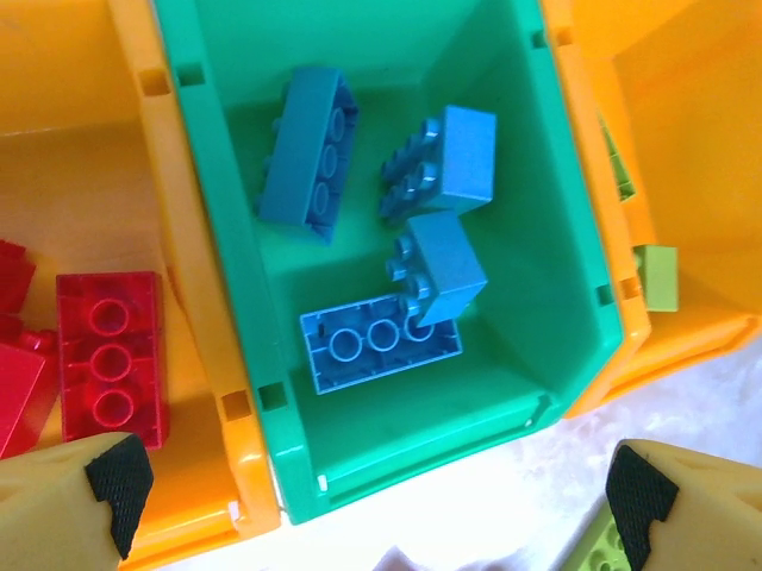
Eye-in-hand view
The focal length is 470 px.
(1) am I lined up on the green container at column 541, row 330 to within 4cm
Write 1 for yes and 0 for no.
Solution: 0
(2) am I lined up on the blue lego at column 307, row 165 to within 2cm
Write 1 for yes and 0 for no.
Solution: 0
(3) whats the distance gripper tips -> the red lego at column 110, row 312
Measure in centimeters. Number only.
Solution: 12.3
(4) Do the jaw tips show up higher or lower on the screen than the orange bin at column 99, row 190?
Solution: lower
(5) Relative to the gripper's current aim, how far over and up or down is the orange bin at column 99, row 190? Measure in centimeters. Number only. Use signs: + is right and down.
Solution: [-11.1, -2.6]
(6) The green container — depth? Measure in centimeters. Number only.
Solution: 18.5
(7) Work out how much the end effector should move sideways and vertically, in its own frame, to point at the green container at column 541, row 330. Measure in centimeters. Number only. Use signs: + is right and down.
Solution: [6.5, 2.4]
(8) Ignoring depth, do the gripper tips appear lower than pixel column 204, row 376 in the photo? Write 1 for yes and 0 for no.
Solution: 1
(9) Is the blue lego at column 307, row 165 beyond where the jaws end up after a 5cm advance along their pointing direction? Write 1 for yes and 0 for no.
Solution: 1
